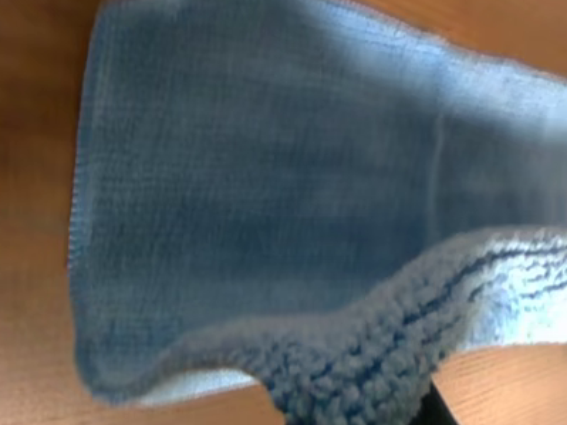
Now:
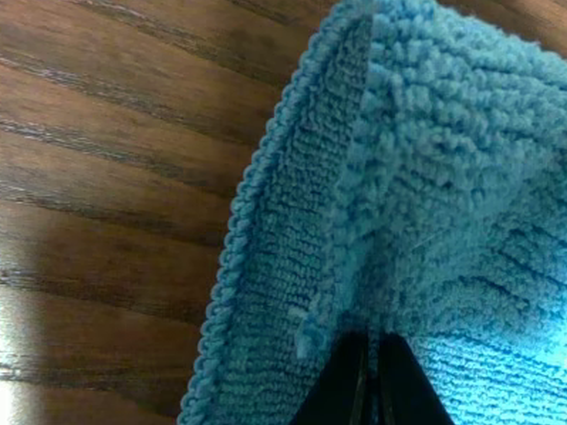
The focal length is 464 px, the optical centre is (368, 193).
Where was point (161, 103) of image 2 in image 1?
[7, 41]
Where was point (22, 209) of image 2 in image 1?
out of view
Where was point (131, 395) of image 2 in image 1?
[13, 222]
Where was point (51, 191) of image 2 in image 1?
out of view
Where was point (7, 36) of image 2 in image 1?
out of view
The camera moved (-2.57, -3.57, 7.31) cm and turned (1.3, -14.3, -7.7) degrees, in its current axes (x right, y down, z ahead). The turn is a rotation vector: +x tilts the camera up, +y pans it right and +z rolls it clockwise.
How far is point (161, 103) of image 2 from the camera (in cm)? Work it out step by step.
Match in image 1: (7, 41)
Lens distortion: too large to triangulate
Depth by eye ≈ 7.9 cm
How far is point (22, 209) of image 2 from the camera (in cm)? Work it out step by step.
Match in image 1: out of view, so can't triangulate
Depth by eye ≈ 7.2 cm
